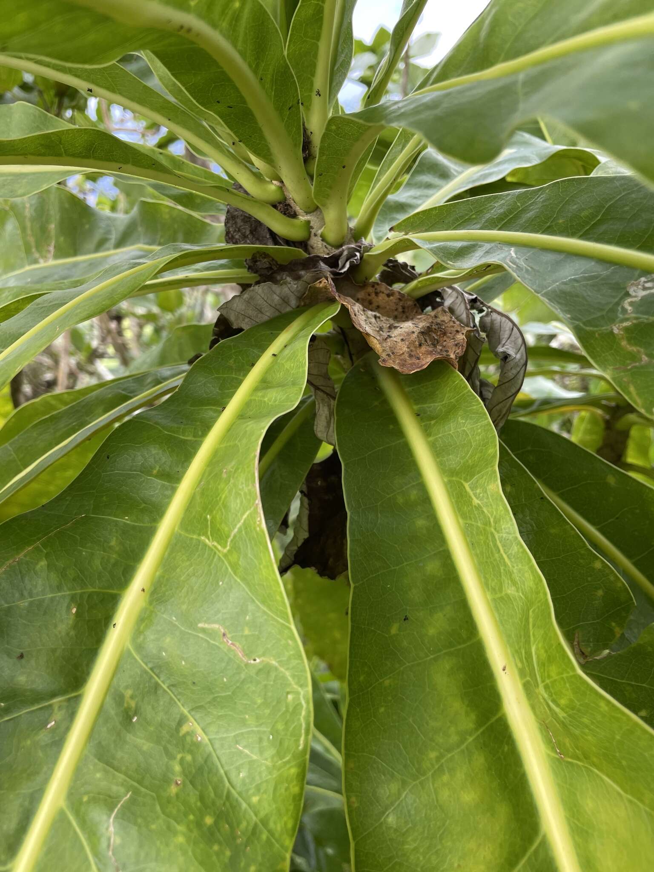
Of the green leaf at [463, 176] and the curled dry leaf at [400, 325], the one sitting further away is the green leaf.
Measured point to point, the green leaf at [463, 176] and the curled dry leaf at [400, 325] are 7.8 inches apart.
